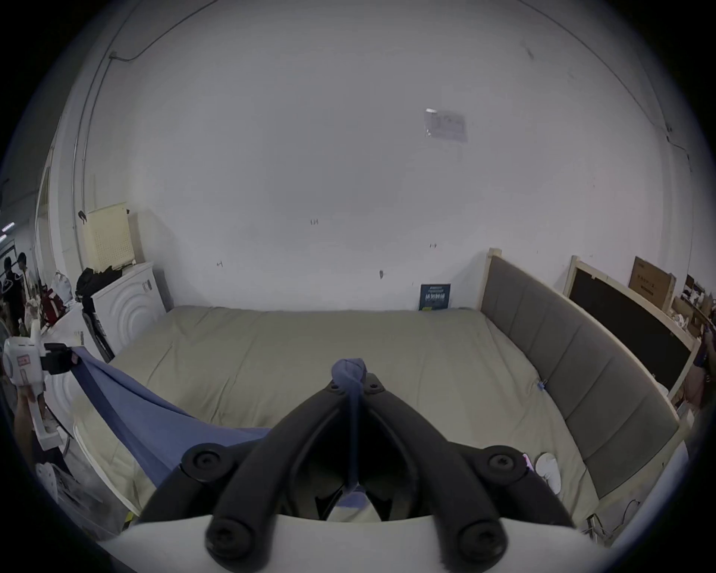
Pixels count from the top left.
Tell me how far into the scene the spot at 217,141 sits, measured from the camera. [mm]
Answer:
approximately 838 mm
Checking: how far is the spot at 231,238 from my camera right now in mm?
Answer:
approximately 1069 mm
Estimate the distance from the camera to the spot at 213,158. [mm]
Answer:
approximately 882 mm
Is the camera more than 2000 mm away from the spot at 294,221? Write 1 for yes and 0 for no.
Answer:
0
